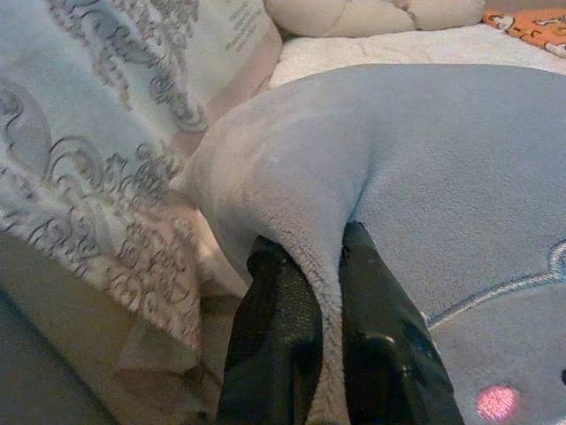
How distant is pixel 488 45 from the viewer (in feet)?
3.317

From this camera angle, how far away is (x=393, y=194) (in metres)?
0.107

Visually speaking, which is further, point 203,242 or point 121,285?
point 203,242

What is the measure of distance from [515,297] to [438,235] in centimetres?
2.3

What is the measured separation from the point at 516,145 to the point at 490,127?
0.011 metres

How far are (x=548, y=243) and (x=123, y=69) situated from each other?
390 millimetres

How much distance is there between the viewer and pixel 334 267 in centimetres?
6.7

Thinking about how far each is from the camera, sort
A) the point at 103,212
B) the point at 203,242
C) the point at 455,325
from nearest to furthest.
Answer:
the point at 455,325 → the point at 103,212 → the point at 203,242

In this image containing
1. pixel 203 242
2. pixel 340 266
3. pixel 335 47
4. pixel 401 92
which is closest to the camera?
pixel 340 266

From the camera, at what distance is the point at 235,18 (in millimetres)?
773

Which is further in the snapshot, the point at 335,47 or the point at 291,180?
the point at 335,47

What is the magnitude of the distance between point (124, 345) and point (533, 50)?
1.151m

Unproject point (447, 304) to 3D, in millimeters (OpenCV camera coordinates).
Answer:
(40, 22, 91)

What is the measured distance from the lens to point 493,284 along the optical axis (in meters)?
0.090

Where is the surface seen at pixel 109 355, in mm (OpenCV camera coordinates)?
(-181, 144, 372)

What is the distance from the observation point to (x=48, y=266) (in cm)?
27.3

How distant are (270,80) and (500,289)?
88.2cm

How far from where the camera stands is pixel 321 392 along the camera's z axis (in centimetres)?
6.5

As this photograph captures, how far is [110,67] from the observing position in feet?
1.147

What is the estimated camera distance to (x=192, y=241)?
38.2 centimetres

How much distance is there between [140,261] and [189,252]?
0.217 feet

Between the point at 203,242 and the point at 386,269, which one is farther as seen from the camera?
the point at 203,242

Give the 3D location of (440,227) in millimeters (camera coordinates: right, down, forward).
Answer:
(44, 4, 102)
